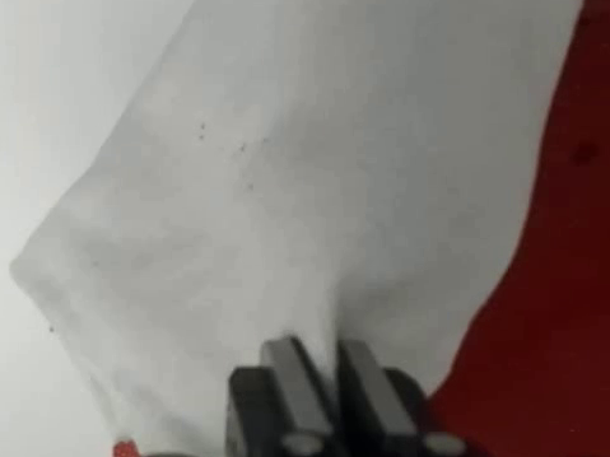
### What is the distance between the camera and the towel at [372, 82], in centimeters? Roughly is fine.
approx. 17cm

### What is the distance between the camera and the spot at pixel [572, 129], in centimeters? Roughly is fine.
approx. 30cm

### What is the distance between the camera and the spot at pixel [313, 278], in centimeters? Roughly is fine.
approx. 17cm

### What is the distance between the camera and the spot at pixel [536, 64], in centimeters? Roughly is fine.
approx. 18cm

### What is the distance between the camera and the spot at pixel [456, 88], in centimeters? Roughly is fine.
approx. 18cm

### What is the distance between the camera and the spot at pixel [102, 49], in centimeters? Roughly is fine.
approx. 33cm

